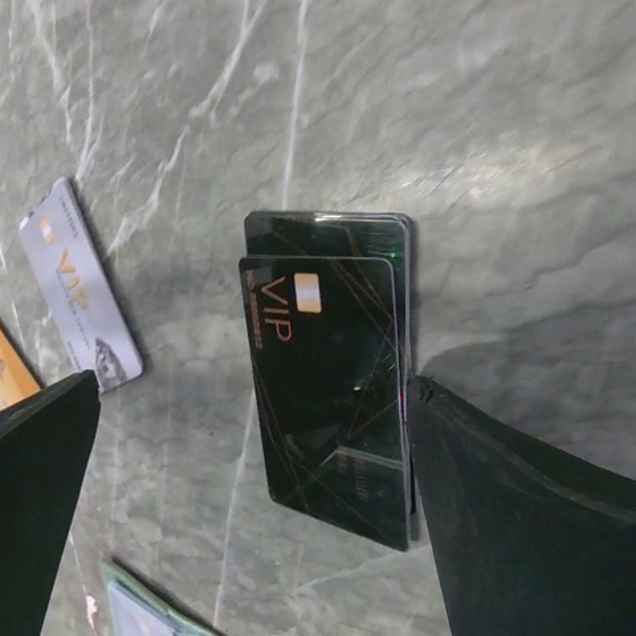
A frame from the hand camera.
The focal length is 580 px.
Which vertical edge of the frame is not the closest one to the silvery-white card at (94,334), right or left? Right
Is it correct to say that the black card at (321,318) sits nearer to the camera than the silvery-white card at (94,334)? Yes
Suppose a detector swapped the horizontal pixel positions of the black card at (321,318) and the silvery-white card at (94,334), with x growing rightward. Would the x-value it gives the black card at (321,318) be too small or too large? Too small
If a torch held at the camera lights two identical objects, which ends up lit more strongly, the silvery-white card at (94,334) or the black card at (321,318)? The black card
